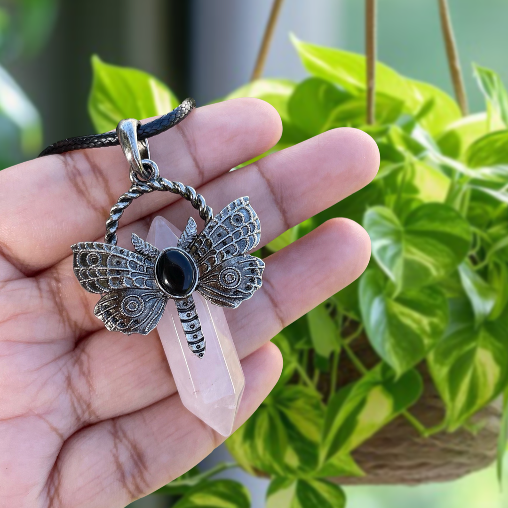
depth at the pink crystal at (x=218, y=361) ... 22.6cm
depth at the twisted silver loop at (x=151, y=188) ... 22.4cm
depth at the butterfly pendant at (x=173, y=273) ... 22.2cm
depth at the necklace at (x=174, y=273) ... 22.2cm
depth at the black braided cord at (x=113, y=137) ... 22.2cm
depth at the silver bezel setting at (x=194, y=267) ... 22.4cm
